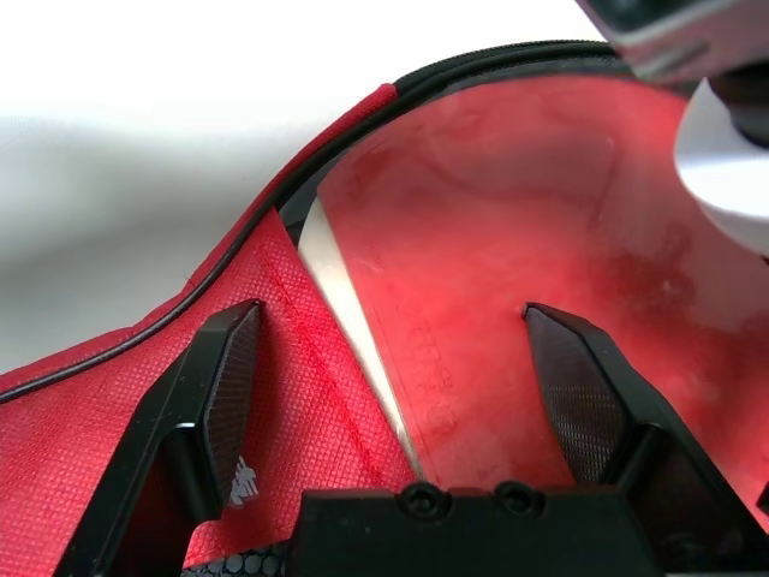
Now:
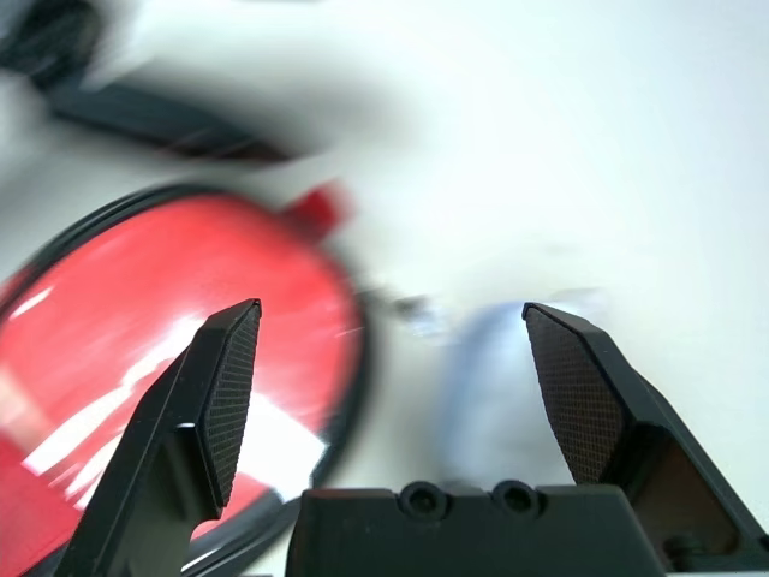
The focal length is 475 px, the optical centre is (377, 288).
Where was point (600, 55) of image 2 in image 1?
out of view
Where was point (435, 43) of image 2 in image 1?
out of view
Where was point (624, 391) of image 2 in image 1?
on the gripper
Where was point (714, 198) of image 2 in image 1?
out of view
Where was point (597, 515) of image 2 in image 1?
on the gripper
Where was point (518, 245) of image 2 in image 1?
out of view
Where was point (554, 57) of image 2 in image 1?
out of view
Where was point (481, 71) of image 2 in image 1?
out of view
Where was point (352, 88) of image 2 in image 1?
out of view
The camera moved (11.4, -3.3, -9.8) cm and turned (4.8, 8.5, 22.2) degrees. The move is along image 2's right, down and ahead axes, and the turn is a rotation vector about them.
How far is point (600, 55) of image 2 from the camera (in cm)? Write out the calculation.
Same point in image 1: out of view, so can't triangulate
Depth ≈ 28.0 cm
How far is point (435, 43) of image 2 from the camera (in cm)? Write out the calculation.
Same point in image 1: out of view, so can't triangulate
Depth ≈ 28.6 cm
